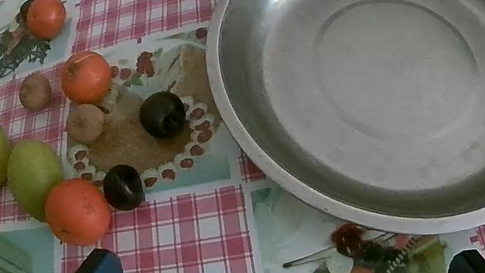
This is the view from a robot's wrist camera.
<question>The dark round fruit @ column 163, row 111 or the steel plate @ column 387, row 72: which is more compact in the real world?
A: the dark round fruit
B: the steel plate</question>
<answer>A</answer>
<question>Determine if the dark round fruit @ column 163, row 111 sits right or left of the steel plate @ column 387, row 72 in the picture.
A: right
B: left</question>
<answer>B</answer>
